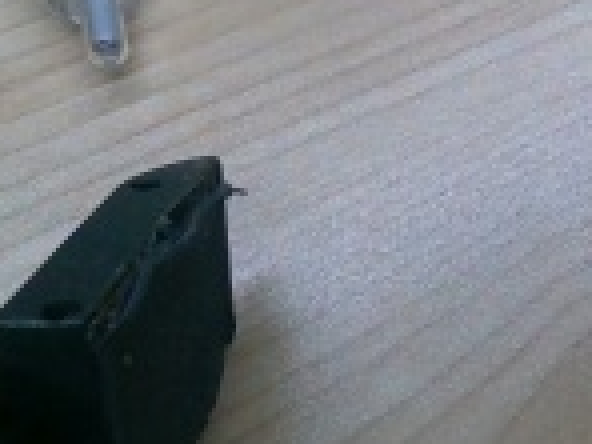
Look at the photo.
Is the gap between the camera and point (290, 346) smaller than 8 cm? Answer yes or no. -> No
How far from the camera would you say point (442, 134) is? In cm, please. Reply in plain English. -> The distance between the lens and point (442, 134) is 12 cm.
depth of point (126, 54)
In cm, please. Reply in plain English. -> From where the picture was taken, point (126, 54) is about 13 cm away.
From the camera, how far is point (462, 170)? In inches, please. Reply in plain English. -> Relative to the camera, point (462, 170) sits at a depth of 5 in.
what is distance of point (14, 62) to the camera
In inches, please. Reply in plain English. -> In camera coordinates, point (14, 62) has a depth of 5 in.
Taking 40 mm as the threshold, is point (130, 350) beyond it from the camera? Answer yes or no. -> Yes
